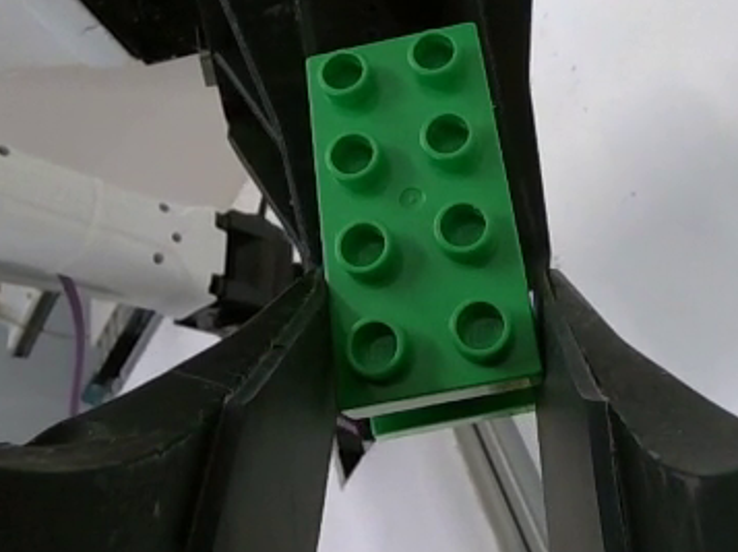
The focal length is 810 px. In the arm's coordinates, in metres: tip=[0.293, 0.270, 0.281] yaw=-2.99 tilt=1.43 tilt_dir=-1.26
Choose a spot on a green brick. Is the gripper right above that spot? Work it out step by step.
Green brick: at (422, 249)
Spot straight below the gripper: (439, 284)
Error right in the picture ~ 0.012 m (measured in the arm's xy plane; from this camera angle, the point appears left of the landing spot)
Error up in the picture ~ -0.001 m
Picture right, in the arm's axes = (cos(yaw), sin(yaw)) = (cos(-2.99), sin(-2.99)) = (-0.989, -0.151)
Picture up, in the arm's axes = (-sin(yaw), cos(yaw)) = (0.151, -0.989)
Move = error right * picture right + error up * picture up = 0.012 * (-0.989, -0.151) + (-0.001) * (0.151, -0.989) = (-0.012, -0.001) m
Target = tip + move = (0.293, 0.270) + (-0.012, -0.001) = (0.281, 0.269) m
Length of the move = sqrt((-0.012)**2 + (-0.001)**2) = 0.012 m
Lined up (within 0.02 m)? 0.012 < 0.02, so yes
